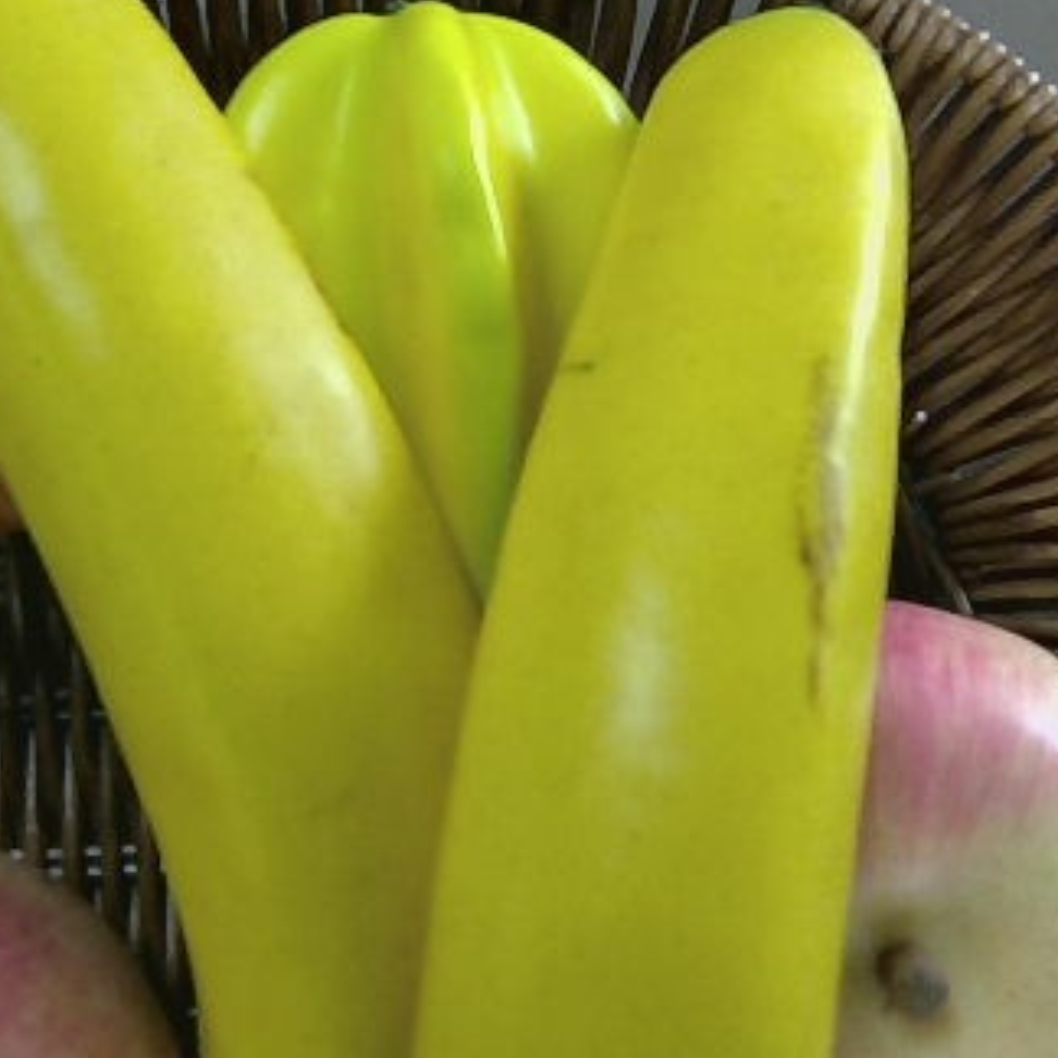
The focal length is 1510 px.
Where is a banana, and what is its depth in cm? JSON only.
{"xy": [651, 814], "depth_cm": 12.9}
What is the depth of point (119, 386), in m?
0.15
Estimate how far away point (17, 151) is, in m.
0.15
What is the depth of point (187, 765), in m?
0.15
